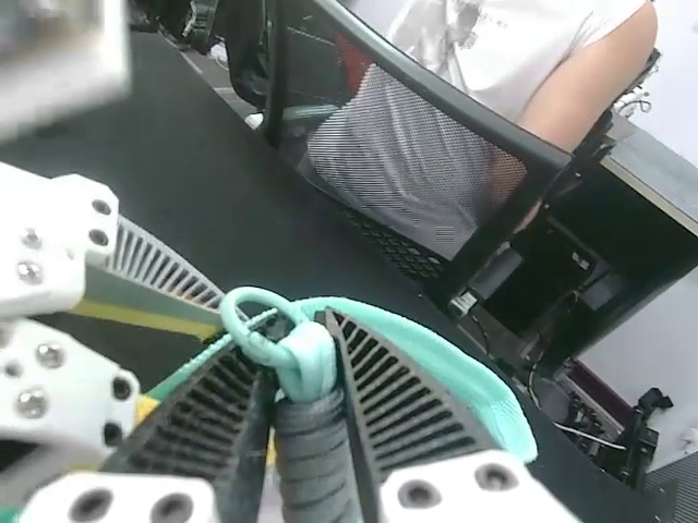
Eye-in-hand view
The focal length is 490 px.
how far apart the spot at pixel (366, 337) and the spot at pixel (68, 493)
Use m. Roughly 0.066 meters in a straight line.
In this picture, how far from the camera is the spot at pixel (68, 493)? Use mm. It's about 70 millimeters away.
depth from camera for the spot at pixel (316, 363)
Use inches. Approximately 4.3 inches.
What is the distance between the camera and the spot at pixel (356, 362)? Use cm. I'd estimate 11.0 centimeters.
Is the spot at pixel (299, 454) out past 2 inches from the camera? Yep
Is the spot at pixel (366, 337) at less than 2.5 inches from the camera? Nope
